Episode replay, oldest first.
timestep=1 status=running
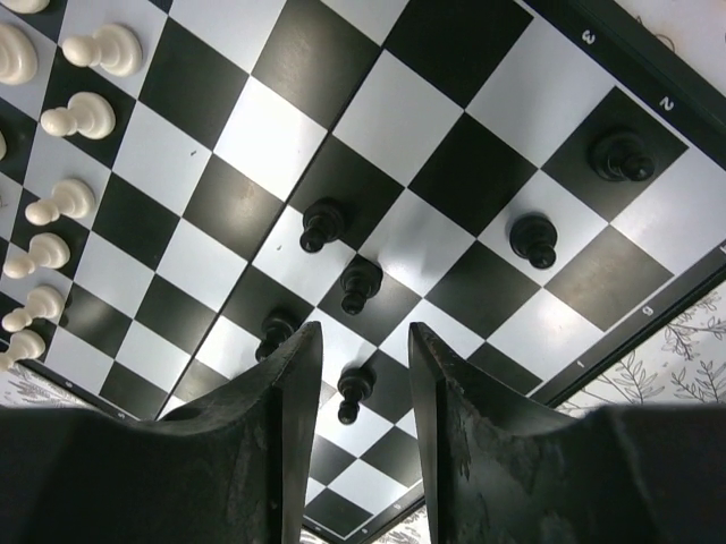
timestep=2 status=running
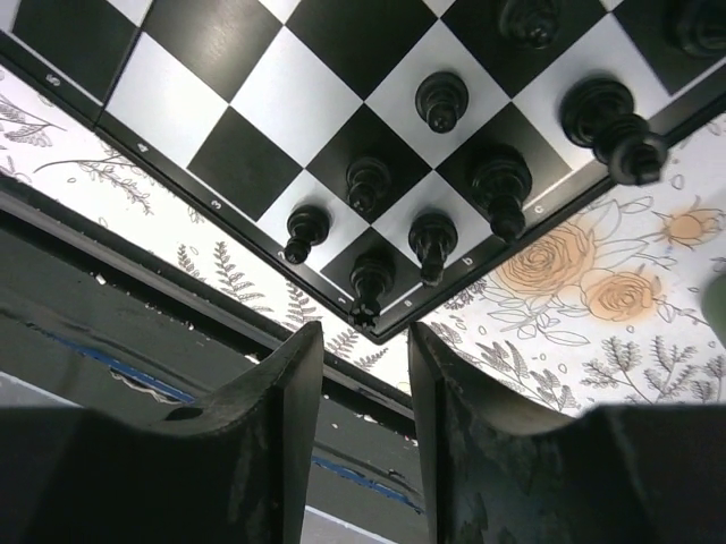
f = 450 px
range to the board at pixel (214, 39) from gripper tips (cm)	10.2
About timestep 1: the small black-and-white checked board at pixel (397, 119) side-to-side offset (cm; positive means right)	1.2
